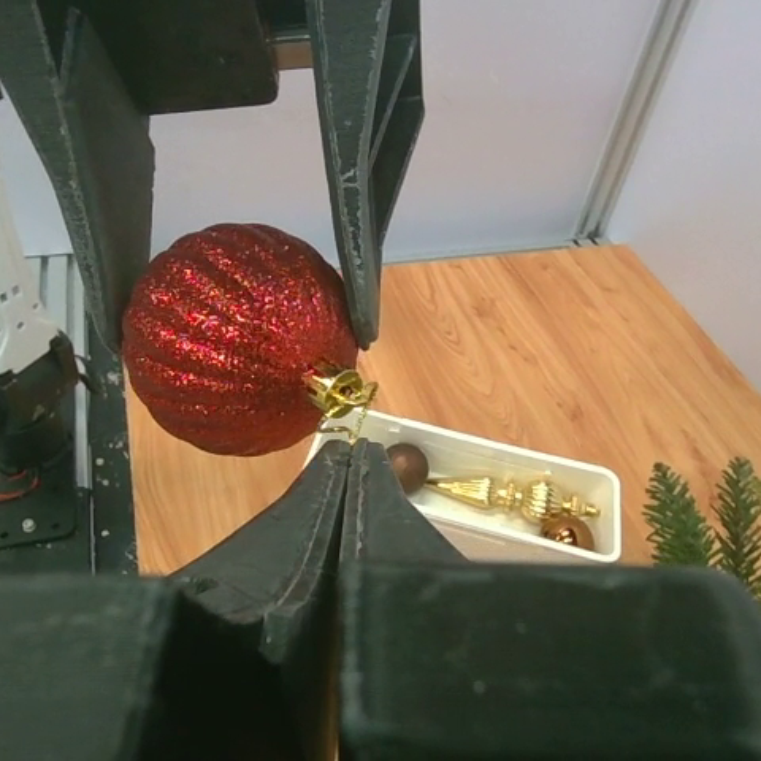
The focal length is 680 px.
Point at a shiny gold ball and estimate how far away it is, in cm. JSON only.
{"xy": [565, 530], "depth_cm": 58.7}
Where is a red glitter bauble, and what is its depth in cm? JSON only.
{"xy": [238, 308], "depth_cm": 14.9}
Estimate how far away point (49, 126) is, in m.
0.148
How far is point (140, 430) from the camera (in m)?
0.664
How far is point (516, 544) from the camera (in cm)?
55.9
